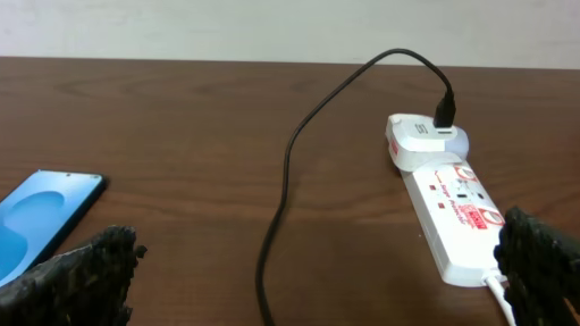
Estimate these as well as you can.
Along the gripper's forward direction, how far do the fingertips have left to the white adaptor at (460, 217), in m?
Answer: approx. 0.165 metres
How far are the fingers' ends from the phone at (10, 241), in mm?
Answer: approx. 308 millimetres
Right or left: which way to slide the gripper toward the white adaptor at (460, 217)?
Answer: right
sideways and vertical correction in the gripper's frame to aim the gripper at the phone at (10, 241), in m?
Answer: left: 0.233 metres and down: 0.136 metres
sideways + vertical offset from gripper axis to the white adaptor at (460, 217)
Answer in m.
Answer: right: 0.125 metres and down: 0.123 metres
